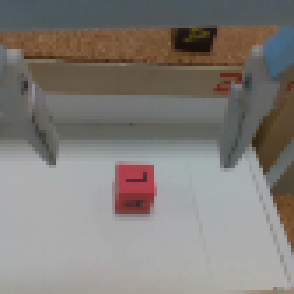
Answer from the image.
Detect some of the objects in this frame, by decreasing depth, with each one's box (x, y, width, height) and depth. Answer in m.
1. black cube: [172, 28, 45, 24]; 0.336 m
2. red letter cube: [116, 164, 42, 50]; 0.336 m

